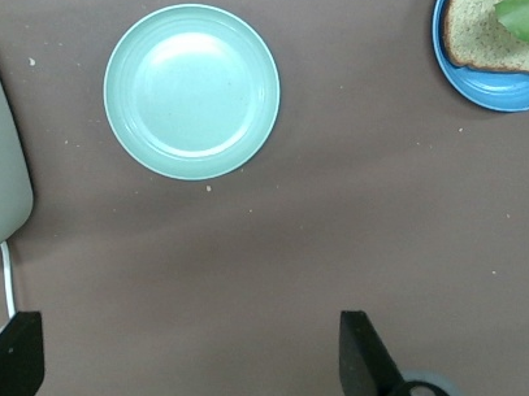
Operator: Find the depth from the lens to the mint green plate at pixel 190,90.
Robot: 0.584 m
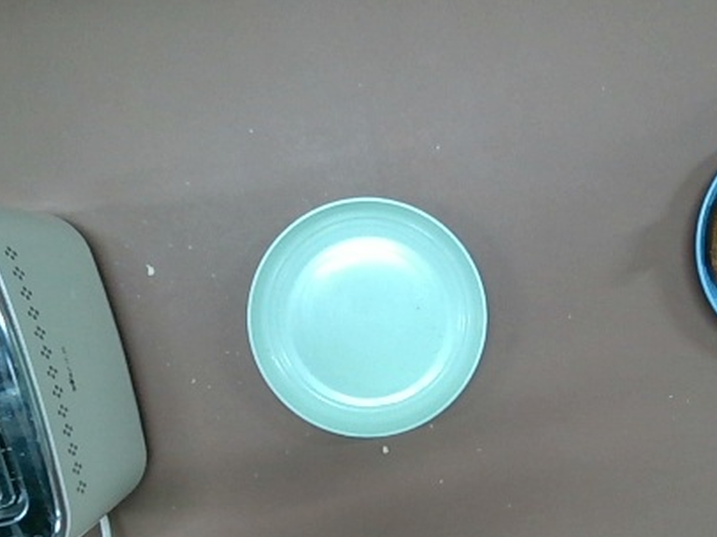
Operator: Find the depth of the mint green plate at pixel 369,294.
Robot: 0.581 m
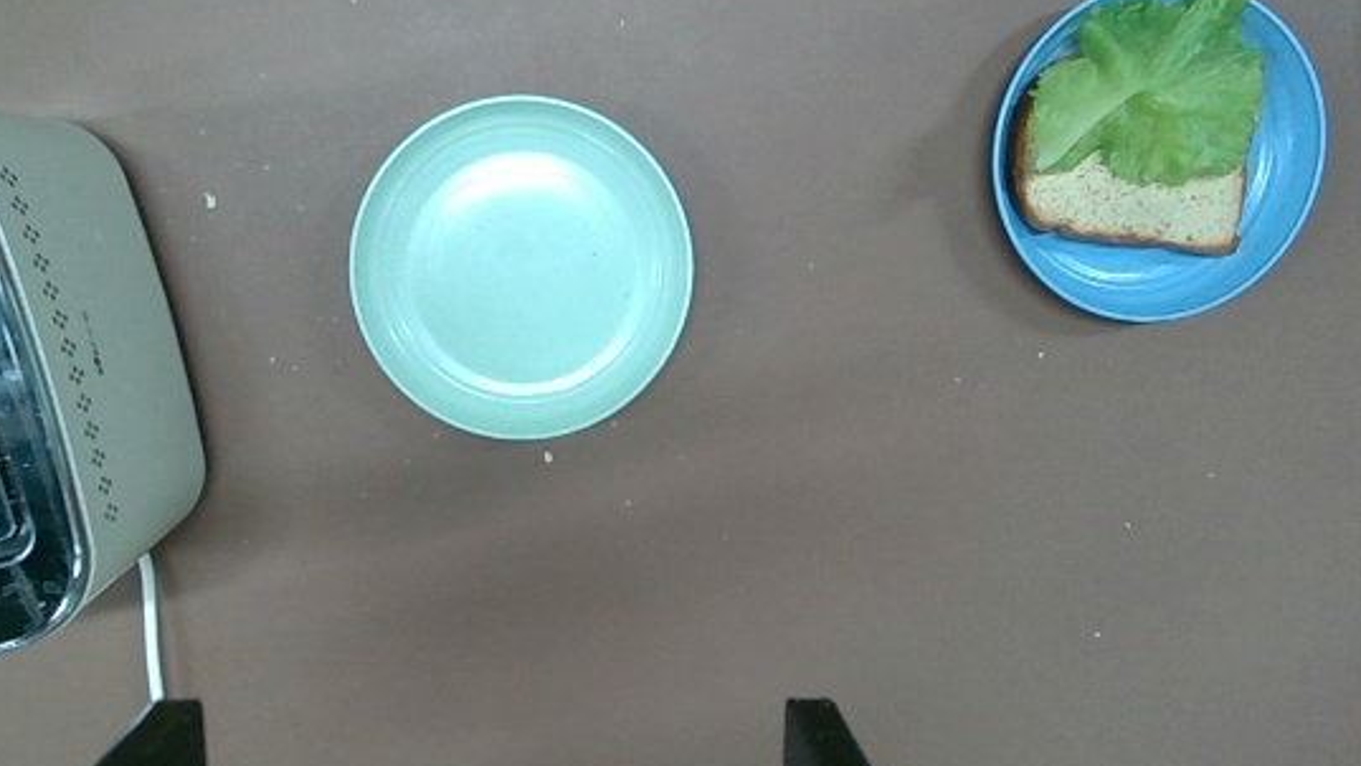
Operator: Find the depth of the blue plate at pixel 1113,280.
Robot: 0.589 m
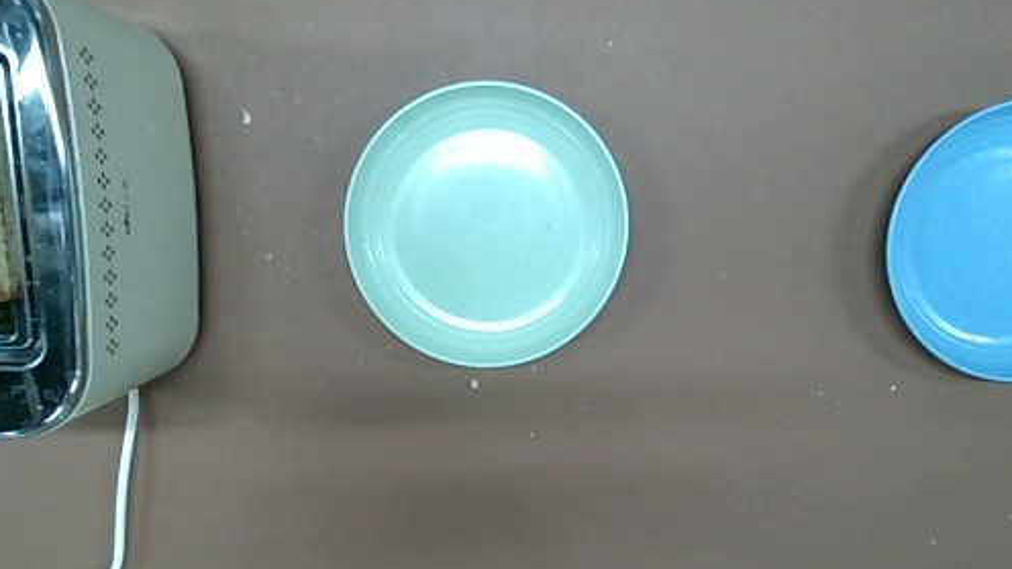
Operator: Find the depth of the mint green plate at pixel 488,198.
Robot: 0.564 m
